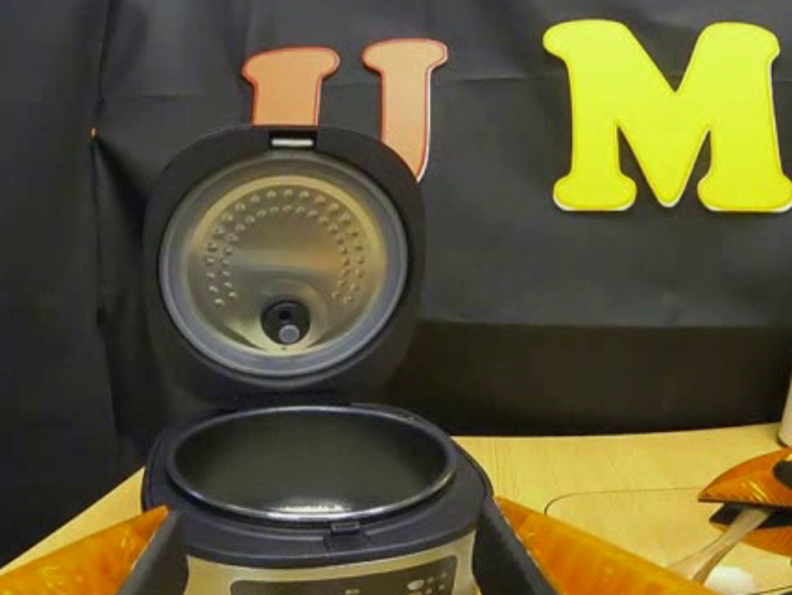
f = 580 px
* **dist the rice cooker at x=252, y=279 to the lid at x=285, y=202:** 7.5cm
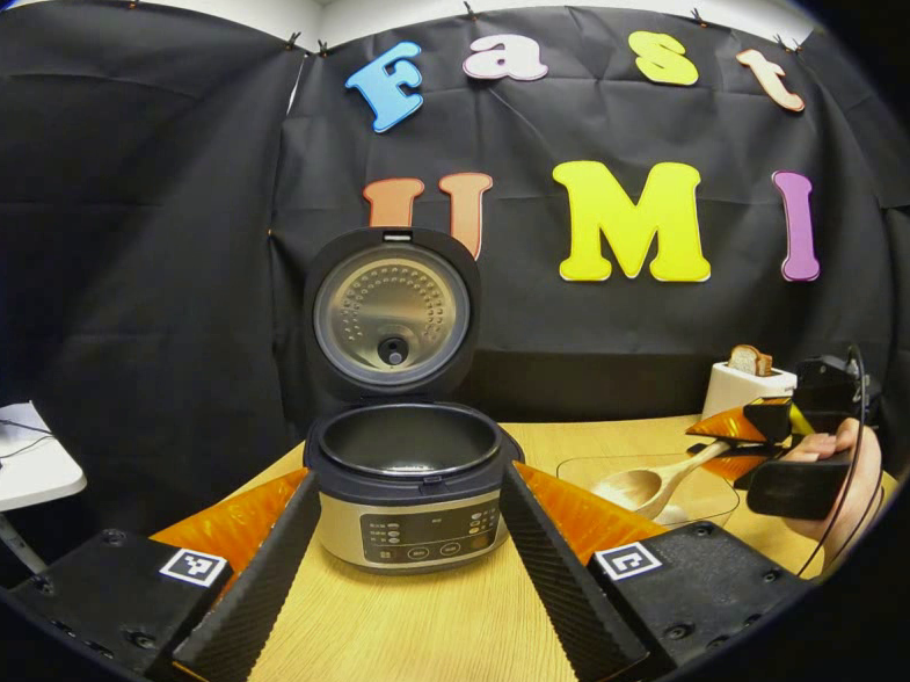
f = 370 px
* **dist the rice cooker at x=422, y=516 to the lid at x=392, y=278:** 29.0cm
